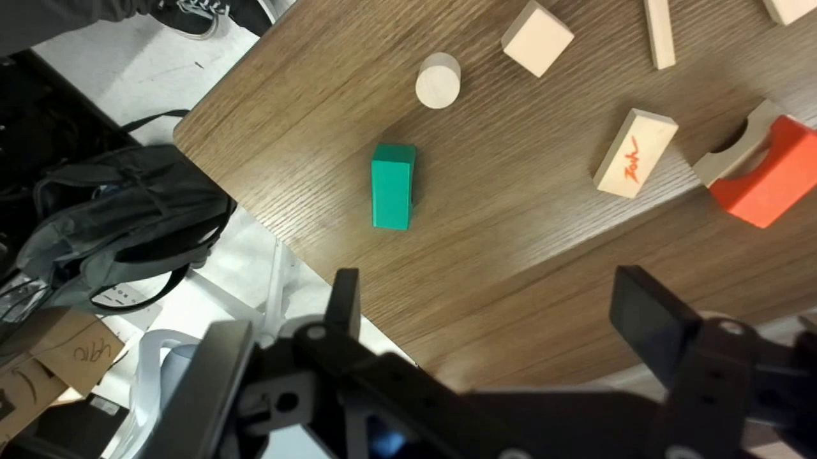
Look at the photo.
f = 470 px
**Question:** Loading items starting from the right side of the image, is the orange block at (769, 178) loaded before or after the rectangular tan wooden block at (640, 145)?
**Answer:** Before.

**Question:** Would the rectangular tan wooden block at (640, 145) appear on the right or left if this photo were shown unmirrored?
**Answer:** Right.

